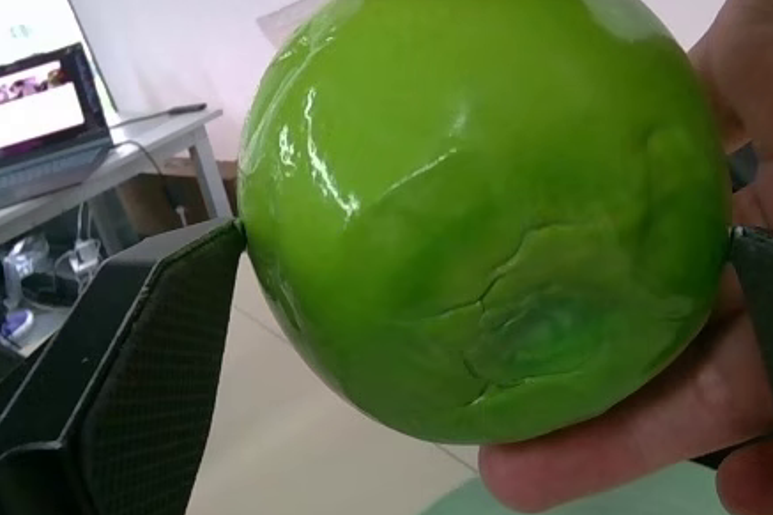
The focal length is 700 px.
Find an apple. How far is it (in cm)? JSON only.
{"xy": [490, 199], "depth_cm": 8.1}
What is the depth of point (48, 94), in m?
1.430
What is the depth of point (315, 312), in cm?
9.3
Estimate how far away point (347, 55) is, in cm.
9.1
